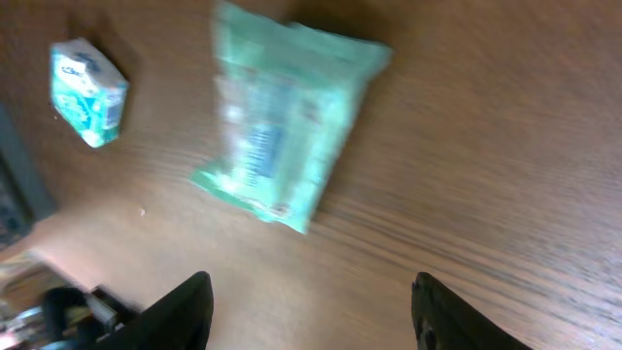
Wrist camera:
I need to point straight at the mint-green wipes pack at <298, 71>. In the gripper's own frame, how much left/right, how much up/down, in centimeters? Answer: 0.4 cm left; 5.5 cm up
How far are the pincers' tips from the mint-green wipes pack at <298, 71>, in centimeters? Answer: 9.0 cm
